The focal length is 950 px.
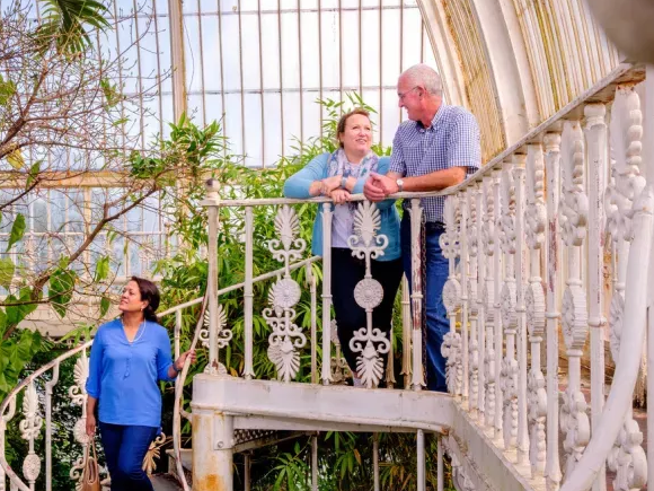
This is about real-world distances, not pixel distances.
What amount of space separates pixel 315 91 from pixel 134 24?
2.43 metres

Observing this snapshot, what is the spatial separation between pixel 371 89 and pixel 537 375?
389 inches

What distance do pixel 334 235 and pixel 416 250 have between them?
0.43m

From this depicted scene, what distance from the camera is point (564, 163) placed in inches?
84.4

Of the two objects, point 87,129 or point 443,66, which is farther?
point 443,66

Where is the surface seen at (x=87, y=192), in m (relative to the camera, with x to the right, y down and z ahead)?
(-1.90, -0.42, 7.40)

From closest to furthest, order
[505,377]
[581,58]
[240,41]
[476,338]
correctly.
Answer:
1. [505,377]
2. [476,338]
3. [581,58]
4. [240,41]

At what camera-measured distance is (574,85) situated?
189 inches

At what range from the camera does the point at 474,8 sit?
231 inches

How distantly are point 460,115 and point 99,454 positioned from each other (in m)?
4.76

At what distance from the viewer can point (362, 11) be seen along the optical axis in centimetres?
1193

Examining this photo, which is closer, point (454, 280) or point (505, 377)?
point (505, 377)

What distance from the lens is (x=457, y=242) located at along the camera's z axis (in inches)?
155

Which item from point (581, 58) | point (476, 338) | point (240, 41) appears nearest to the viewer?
point (476, 338)

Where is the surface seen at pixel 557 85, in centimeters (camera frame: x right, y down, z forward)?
(122, -85, 513)

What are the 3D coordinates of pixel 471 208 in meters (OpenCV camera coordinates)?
(0.53, -0.14, 3.51)

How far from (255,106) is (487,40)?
6706mm

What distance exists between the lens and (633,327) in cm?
172

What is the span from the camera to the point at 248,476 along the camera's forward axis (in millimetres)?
5754

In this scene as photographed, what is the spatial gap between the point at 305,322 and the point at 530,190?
3.80 meters

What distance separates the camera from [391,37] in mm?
12011

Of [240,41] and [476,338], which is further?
[240,41]

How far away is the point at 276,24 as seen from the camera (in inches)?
471
